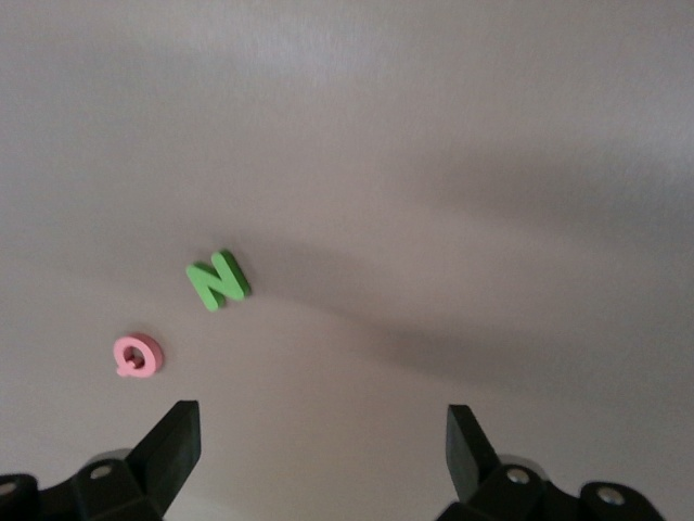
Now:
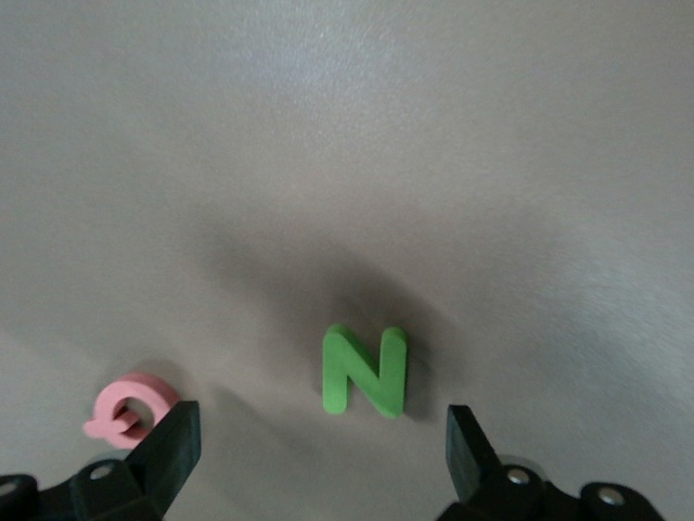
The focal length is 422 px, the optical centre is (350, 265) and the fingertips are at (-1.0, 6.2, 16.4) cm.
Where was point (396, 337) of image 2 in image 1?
[216, 253]
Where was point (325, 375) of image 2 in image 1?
[197, 290]
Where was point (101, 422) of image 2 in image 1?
[121, 365]
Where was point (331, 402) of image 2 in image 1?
[209, 304]
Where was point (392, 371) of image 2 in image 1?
[226, 273]
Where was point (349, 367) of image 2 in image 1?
[205, 281]
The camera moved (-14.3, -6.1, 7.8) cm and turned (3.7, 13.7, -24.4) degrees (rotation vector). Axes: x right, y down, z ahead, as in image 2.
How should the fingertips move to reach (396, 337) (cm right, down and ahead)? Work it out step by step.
Match in image 1: (216, 253)
Lens distortion: small
Corrected for the turn = (216, 253) rotated by (-3.7, -13.7, 24.4) degrees = (111, 197)
Parallax in x = 111 - 396 = -285 px
Pixels from centre = 111 - 350 = -239 px
Depth = (focal length * move right - pixels from centre * move ahead) / parallax = (422 * (-14.3) - (-239) * 7.8) / (-285) = (-6034.6 - (-1864.2)) / (-285) = -4170.4 / (-285) = 14.6 cm
Right of the camera = (x - centre x) * depth / focal length = (396 - 350) * 14.6 / 422 = 1.6 cm
Down from the camera = (y - centre y) * depth / focal length = (337 - 265) * 14.6 / 422 = 2.5 cm
From the fingertips = (right, down, depth) - fingertips = (1.6, 2.5, 14.6) - (-1.0, 6.2, 16.4) = (2.6, -3.7, -1.8) cm
Between the fingers? no
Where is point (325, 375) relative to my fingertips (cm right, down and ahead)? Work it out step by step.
Match in image 1: (197, 290)
Lens distortion: small
Corrected for the turn = (197, 290) rotated by (-3.7, -13.7, 24.4) degrees = (70, 224)
Parallax in x = 70 - 325 = -255 px
Pixels from centre = 70 - 350 = -280 px
Depth = (focal length * move right - pixels from centre * move ahead) / parallax = (422 * (-14.3) - (-280) * 7.8) / (-255) = (-6034.6 - (-2184)) / (-255) = -3850.6 / (-255) = 15.1 cm
Right of the camera = (x - centre x) * depth / focal length = (325 - 350) * 15.1 / 422 = -0.9 cm
Down from the camera = (y - centre y) * depth / focal length = (375 - 265) * 15.1 / 422 = 3.9 cm
From the fingertips = (right, down, depth) - fingertips = (-0.9, 3.9, 15.1) - (-1.0, 6.2, 16.4) = (0.1, -2.3, -1.3) cm
Between the fingers? no
